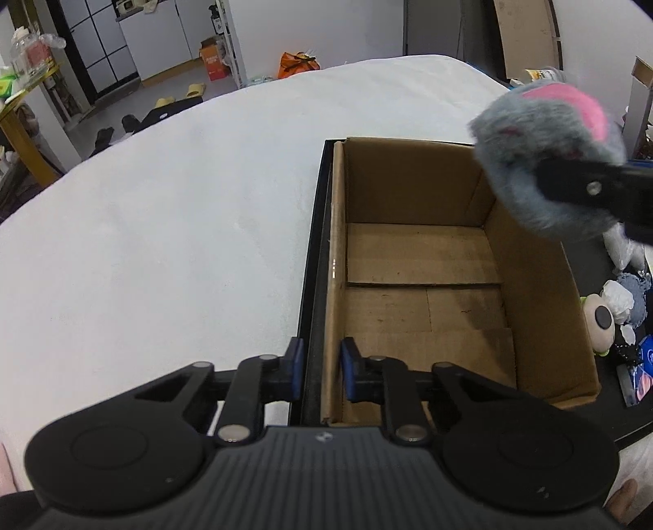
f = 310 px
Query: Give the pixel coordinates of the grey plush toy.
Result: (511, 155)
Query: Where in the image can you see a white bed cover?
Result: (163, 203)
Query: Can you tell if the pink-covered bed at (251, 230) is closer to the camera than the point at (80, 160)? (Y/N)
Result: not in view
